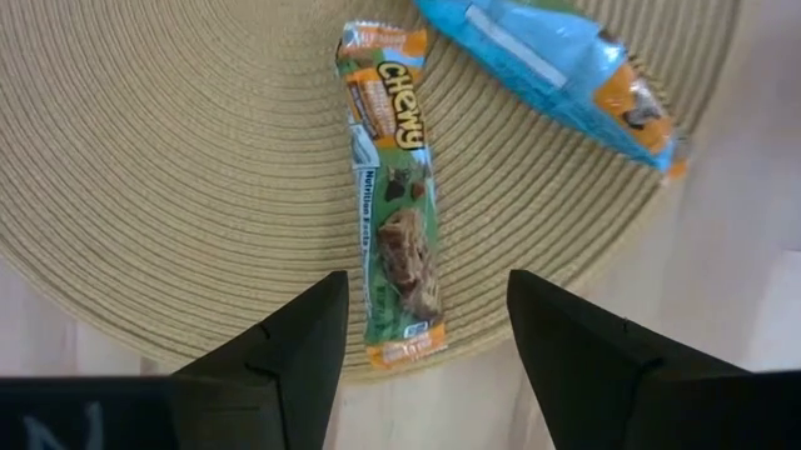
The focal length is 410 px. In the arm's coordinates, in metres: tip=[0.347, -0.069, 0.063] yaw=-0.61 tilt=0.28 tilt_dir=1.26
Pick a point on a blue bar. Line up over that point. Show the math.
Blue bar: pixel (551, 75)
Spot straight below the gripper: (435, 257)
Error right in the image: about 0.039 m
Error up in the image: about 0.066 m
Image right, in the arm's axes = (cos(yaw), sin(yaw)) = (cos(-0.61), sin(-0.61)) = (0.820, -0.573)
Image up, in the arm's axes = (-sin(yaw), cos(yaw)) = (0.573, 0.820)
Move = error right * image right + error up * image up = 0.039 * (0.820, -0.573) + 0.066 * (0.573, 0.820) = (0.070, 0.032) m
Target = tip + move = (0.347, -0.069) + (0.070, 0.032) = (0.417, -0.037) m
Distance to move = sqrt(0.070^2 + 0.032^2) = 0.077 m
Lined up to begin with (within 0.02 m)? 0.077 >= 0.02, so no
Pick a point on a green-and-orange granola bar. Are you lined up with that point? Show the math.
Green-and-orange granola bar: pixel (394, 206)
Spot straight below the gripper: (435, 257)
Error right in the image: about -0.015 m
Error up in the image: about 0.020 m
Image right, in the arm's axes = (cos(yaw), sin(yaw)) = (cos(-0.61), sin(-0.61)) = (0.820, -0.573)
Image up, in the arm's axes = (-sin(yaw), cos(yaw)) = (0.573, 0.820)
Move = error right * image right + error up * image up = -0.015 * (0.820, -0.573) + 0.020 * (0.573, 0.820) = (-0.001, 0.025) m
Target = tip + move = (0.347, -0.069) + (-0.001, 0.025) = (0.346, -0.044) m
Distance to move = sqrt((-0.001)^2 + 0.025^2) = 0.025 m
Lined up (within 0.02 m)? 0.025 >= 0.02, so no
